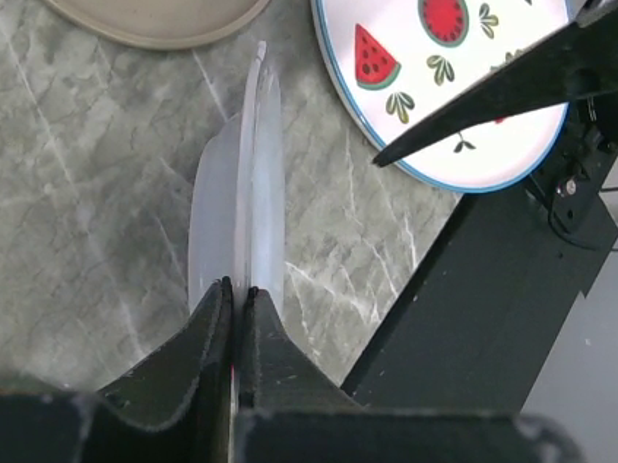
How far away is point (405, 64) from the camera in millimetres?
326

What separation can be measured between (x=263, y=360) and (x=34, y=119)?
0.593 ft

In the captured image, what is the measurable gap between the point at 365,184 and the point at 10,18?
18.9 cm

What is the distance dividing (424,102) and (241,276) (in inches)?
9.00

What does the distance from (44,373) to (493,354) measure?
26.2 centimetres

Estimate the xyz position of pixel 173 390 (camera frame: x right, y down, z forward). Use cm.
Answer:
(-1.9, 2.3, 8.0)

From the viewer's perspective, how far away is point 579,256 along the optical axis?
41.4 cm

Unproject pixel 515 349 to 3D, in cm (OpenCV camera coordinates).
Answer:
(13.1, 7.6, 37.4)

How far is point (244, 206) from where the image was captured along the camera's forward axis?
5.50 inches

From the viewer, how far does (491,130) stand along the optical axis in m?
0.36

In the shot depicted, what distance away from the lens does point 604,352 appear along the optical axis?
0.43 metres

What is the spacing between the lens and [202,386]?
8.2 cm

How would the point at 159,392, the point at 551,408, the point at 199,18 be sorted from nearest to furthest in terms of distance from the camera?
the point at 159,392
the point at 199,18
the point at 551,408

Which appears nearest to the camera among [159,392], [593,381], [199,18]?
[159,392]

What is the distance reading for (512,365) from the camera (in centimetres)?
37.2

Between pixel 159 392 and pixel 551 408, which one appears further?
pixel 551 408

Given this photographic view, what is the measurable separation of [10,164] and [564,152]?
1.129 feet

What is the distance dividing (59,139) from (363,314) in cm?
17.7

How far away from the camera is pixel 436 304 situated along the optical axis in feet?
1.11

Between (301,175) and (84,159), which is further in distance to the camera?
(301,175)

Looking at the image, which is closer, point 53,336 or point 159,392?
point 159,392

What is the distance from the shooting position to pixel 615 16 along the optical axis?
121 millimetres

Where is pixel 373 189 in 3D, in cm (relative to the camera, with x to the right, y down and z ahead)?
(3.5, -2.3, 32.0)
